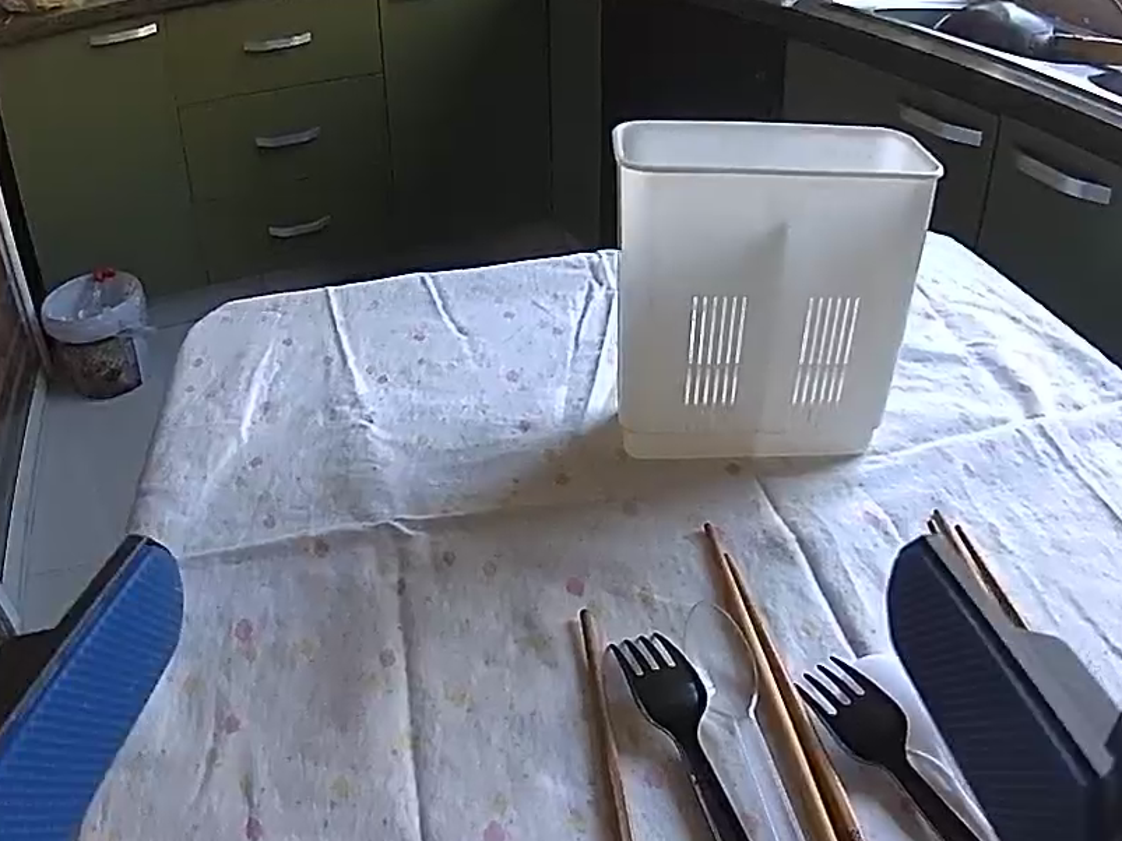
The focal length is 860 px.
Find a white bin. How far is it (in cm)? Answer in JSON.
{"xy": [769, 260], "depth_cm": 36.2}
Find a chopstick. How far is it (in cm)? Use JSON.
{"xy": [607, 746], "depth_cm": 28.0}
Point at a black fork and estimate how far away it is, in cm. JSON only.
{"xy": [668, 689], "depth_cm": 29.1}
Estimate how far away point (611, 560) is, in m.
0.366
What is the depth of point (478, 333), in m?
0.538
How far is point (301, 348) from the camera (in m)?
0.529
